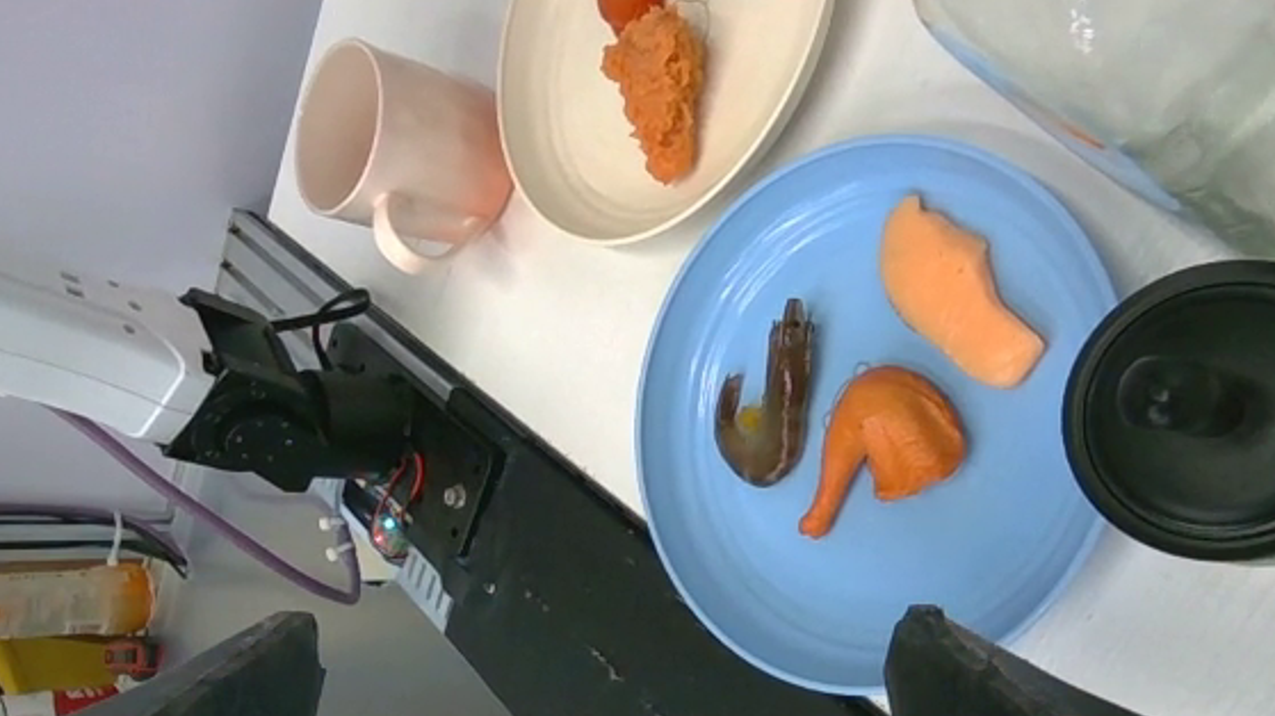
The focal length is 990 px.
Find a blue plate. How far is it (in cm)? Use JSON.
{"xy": [977, 546], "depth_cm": 33.8}
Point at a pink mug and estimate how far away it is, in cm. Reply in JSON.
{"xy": [400, 151], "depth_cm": 47.9}
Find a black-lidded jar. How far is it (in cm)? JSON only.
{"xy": [1260, 409], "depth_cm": 19.0}
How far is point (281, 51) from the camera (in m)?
0.734
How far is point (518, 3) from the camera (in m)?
0.496
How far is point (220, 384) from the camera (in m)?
0.493
